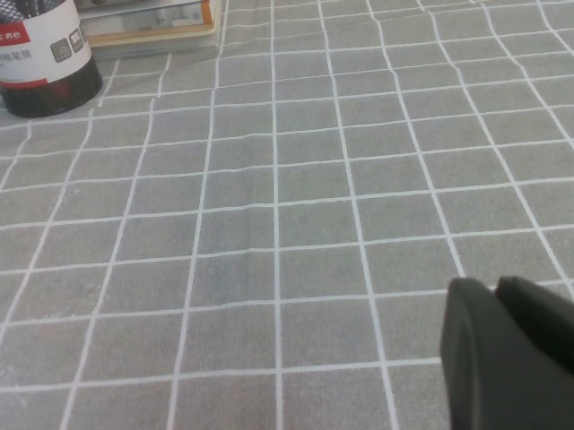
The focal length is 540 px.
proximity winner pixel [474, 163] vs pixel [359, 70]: Pixel [474, 163]
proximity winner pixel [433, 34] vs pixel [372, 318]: Pixel [372, 318]
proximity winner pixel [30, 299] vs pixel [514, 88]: Pixel [30, 299]
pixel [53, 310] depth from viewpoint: 29.6 cm
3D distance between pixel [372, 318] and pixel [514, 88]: 24.1 cm
